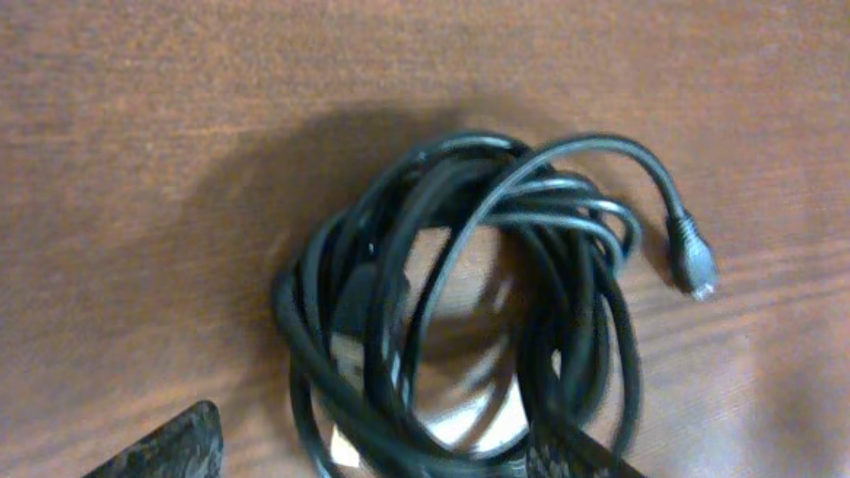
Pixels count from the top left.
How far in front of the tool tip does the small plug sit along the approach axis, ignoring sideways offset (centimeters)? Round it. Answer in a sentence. For the fingertips to be even with the small plug, the arm must advance 11 centimetres.
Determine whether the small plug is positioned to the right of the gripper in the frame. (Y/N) Y
